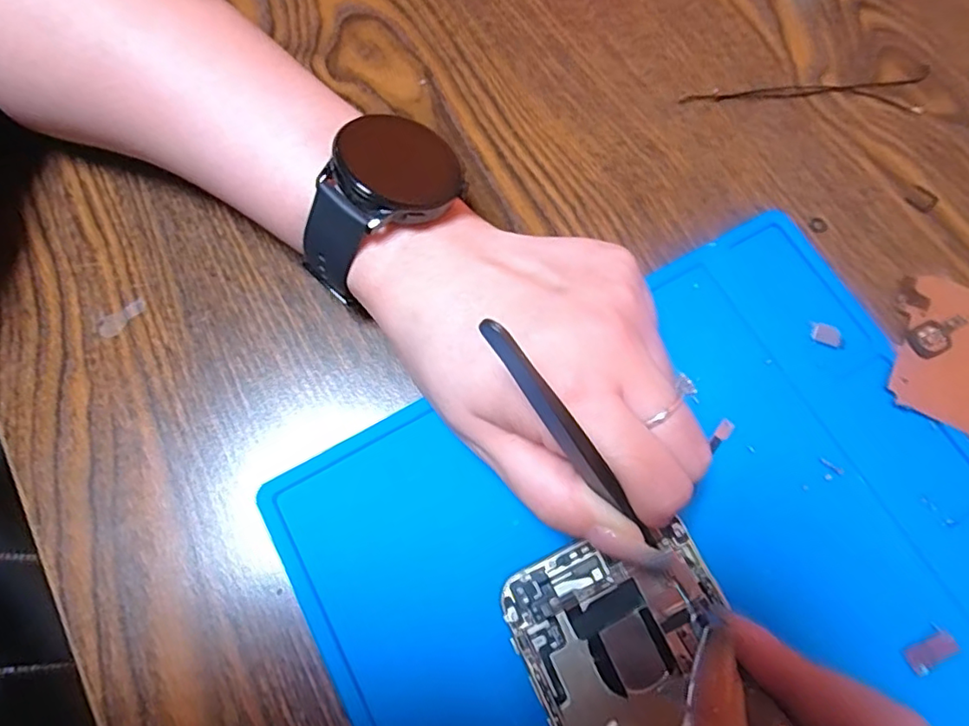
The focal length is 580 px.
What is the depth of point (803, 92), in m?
0.251
